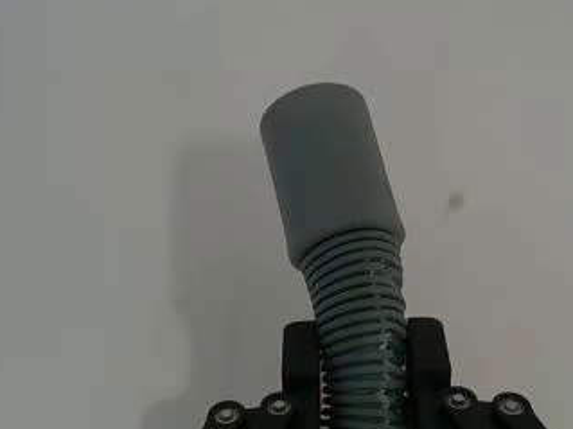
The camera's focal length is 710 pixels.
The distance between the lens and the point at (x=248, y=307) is 8.5 in.
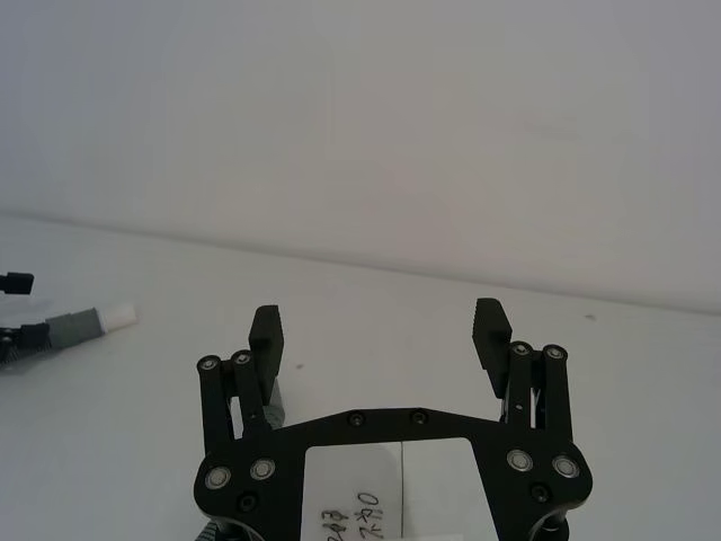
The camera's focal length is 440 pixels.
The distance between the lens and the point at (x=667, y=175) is 15.4 in.
